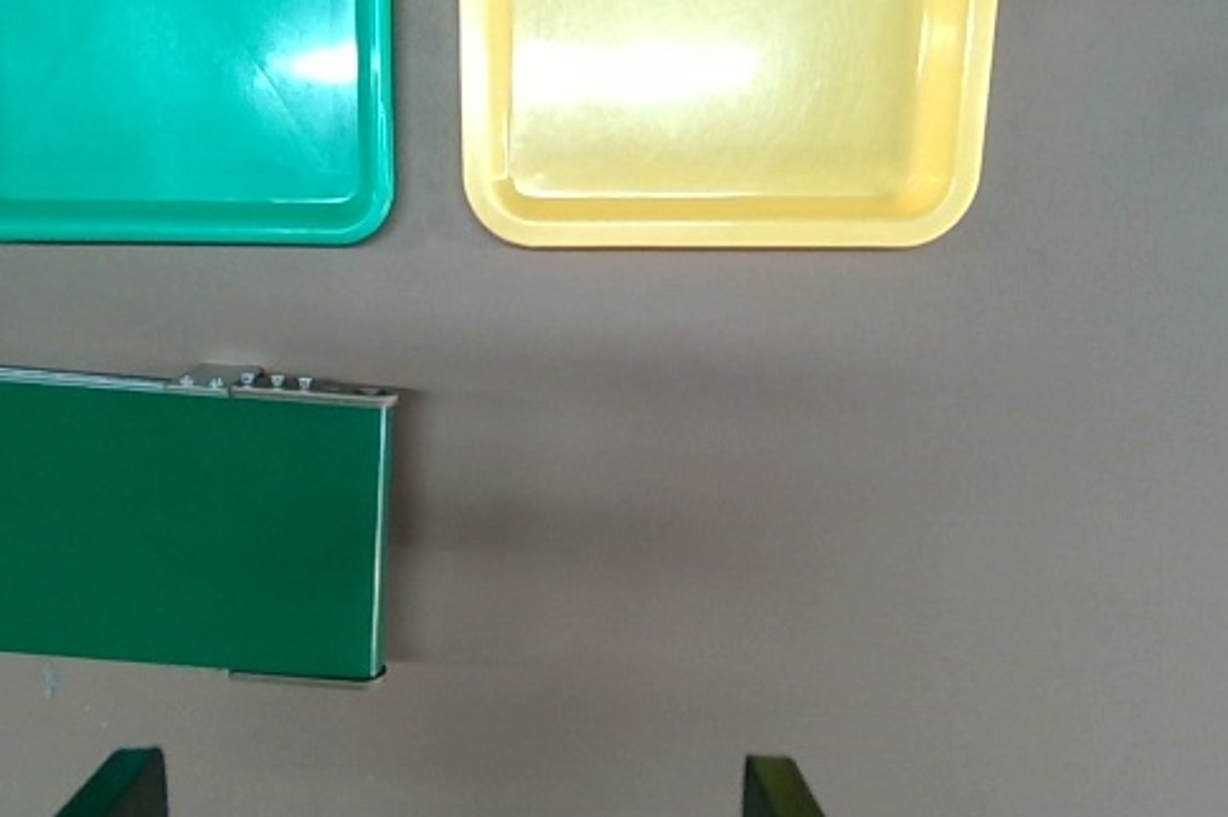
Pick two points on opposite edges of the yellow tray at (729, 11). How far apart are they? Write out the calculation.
Actual size ≈ 26.5 cm
Opposite edges: (463, 27), (993, 27)
Size in the image = 993 - 463 = 530 px
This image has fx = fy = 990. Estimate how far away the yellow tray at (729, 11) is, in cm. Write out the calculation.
Depth = focal length × actual size / size in the image = 990 × 26.5 / 530 = 49.5 cm
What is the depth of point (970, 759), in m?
0.601
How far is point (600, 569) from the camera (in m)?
0.576
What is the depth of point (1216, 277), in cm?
53.2
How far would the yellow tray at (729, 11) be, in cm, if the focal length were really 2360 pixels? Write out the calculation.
Depth = focal length × actual size / size in the image = 2360 × 26.5 / 530 = 118.0 cm
